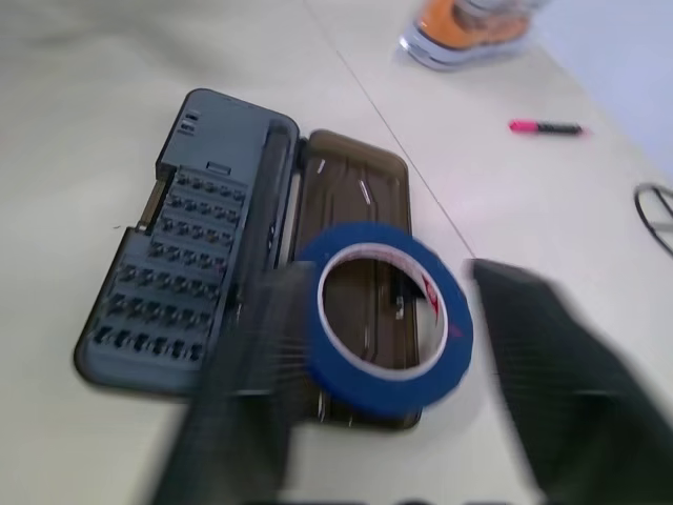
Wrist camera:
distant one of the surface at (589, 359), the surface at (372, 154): the surface at (372, 154)
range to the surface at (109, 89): 281 millimetres
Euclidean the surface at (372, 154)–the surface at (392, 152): 42 millimetres
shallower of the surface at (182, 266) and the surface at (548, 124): the surface at (182, 266)
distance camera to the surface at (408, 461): 211 millimetres
